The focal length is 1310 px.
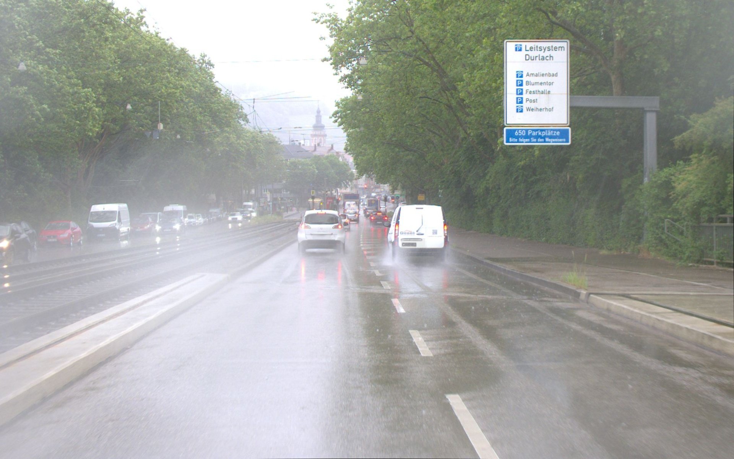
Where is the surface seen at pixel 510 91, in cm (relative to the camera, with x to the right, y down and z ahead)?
(429, -387, 3843)

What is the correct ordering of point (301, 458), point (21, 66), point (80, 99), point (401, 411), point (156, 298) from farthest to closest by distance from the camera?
point (80, 99)
point (21, 66)
point (156, 298)
point (401, 411)
point (301, 458)

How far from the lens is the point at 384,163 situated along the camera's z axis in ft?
127

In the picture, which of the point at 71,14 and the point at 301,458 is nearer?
the point at 301,458

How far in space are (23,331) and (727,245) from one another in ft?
65.1

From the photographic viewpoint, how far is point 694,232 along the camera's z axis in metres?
36.1

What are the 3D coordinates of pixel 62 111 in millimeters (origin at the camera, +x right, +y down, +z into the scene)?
(-16559, -6149, 71836)

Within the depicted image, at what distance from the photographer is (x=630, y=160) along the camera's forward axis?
4104 centimetres

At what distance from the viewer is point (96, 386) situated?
36.7ft

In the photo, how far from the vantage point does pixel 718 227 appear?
31.3 metres

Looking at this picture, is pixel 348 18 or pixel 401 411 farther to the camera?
pixel 348 18

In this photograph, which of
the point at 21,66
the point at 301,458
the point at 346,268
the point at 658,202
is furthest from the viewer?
the point at 21,66

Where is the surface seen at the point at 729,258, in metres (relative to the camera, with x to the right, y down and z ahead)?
(8.36, 0.77, 30.02)

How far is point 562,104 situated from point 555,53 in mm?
1494

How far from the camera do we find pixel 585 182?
47.9m

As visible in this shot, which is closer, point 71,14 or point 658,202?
point 658,202

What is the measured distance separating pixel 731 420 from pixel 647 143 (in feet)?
109

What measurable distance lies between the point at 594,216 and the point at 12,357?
114ft

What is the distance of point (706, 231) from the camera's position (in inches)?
1268

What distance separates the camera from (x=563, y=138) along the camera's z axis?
3839 centimetres

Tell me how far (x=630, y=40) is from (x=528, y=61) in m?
5.78

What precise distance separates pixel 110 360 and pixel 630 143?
3025cm

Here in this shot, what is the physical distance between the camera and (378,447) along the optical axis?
8.50m
